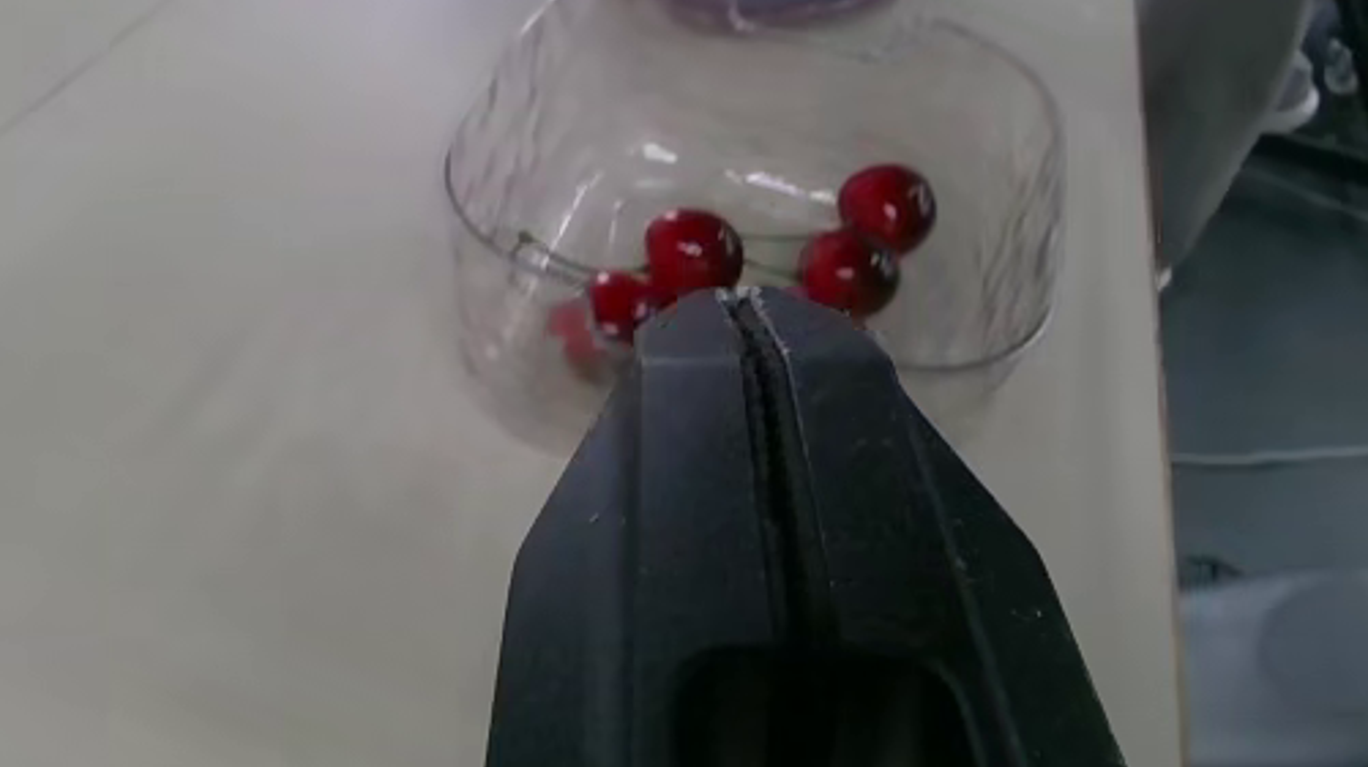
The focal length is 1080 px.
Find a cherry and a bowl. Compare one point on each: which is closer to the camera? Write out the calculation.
Cherry: pixel (886, 203), depth ~ 34.8 cm
Bowl: pixel (757, 140), depth ~ 39.5 cm
Depths: 34.8 < 39.5
Answer: cherry
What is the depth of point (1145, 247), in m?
0.378
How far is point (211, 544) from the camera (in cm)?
26.1
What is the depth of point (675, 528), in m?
0.063
